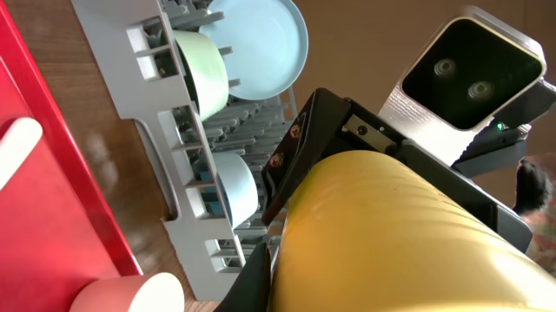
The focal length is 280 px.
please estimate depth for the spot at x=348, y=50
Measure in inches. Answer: 30.4 inches.
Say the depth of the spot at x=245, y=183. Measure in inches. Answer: 14.5 inches.
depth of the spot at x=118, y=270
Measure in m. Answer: 0.315 meters.
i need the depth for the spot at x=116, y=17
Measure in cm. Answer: 29.4 centimeters.
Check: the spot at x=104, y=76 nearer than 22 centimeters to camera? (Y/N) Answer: N.
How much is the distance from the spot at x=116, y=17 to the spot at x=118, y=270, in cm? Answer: 27.7 centimeters.
